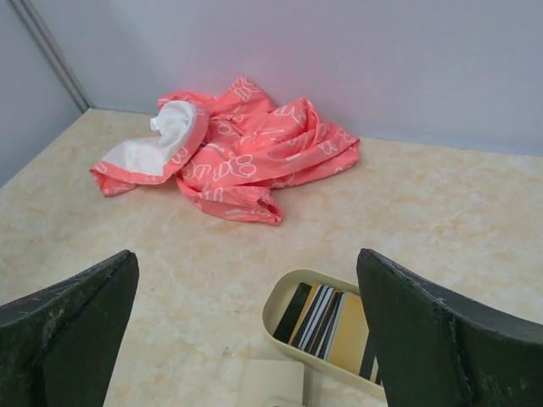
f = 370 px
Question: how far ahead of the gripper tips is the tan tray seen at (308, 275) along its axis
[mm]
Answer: 149

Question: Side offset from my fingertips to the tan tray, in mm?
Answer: 68 right

